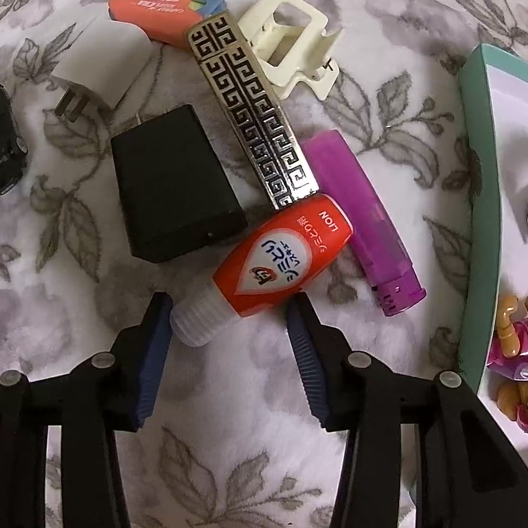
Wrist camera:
Prompt: Which word wrongly describes where the black charger block near (x=180, y=205) is relative to the purple lighter, left or right?
Response: Right.

Prompt: If someone viewed this photo upside down, would the gold patterned clip look lower than the red-labelled glue tube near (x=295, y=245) to them?
Response: Yes.

Prompt: Suppose a tracker confused the two and placed the purple lighter at the red-labelled glue tube's location. In the image, is its error toward the right or left?
Response: Left.

Prompt: Turn this picture upside down. Is the black charger block near (x=180, y=205) then on the right or left of the red-labelled glue tube?
Response: Right.

